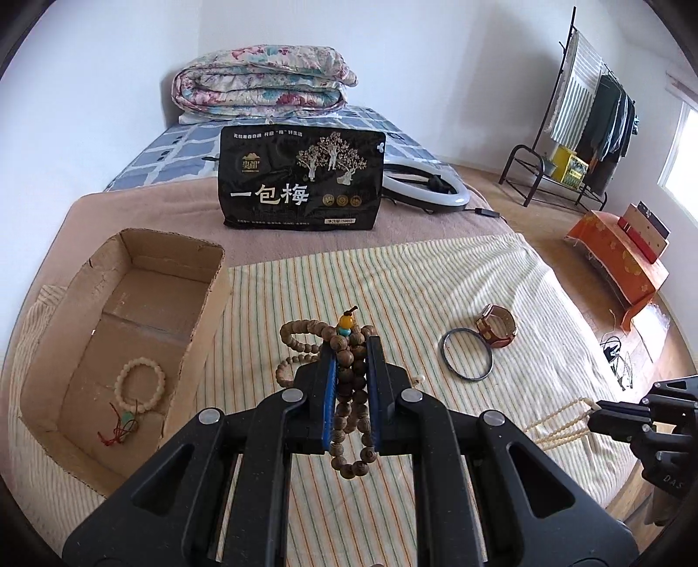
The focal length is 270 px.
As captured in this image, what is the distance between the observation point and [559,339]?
31.6 centimetres

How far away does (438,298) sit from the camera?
33.0cm

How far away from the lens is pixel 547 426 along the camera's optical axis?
0.216 metres

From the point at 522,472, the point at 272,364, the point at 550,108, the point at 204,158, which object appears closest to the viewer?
the point at 522,472

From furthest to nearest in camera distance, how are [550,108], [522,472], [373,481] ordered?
[550,108]
[373,481]
[522,472]

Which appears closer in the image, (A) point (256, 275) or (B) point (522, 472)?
(B) point (522, 472)

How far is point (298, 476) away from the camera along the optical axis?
16.9 centimetres

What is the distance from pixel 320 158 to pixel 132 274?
300 mm

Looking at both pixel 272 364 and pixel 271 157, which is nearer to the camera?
pixel 272 364

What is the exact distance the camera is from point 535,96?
4.641 feet

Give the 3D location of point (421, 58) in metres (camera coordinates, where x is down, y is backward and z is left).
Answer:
(-1.322, -1.202, -0.439)

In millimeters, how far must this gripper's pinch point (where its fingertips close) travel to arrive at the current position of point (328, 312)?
165

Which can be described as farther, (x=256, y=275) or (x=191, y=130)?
(x=191, y=130)

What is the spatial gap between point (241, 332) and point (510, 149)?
2.392 metres

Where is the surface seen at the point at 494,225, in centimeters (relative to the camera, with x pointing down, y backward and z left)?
(-11.0, -52.3, -31.7)

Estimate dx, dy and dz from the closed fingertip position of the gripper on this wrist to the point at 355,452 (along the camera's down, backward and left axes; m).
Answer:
(0.115, -0.061, -0.005)

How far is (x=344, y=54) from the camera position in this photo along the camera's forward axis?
1.126m

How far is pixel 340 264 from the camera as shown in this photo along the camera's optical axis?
34.9 centimetres

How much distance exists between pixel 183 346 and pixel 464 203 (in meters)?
0.542

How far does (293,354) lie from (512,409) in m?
0.249

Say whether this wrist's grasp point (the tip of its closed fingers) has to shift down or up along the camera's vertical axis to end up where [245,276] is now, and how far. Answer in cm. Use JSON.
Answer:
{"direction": "up", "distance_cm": 3.3}

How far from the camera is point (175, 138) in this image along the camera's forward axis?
0.704 meters

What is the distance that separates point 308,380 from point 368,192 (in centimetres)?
32.9

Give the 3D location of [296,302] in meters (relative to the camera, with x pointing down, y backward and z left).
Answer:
(0.030, -0.294, 0.059)

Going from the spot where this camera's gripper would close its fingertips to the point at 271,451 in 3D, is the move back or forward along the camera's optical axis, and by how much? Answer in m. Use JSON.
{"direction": "back", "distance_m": 0.075}

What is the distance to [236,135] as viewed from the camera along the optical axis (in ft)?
1.012

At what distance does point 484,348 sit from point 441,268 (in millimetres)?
136
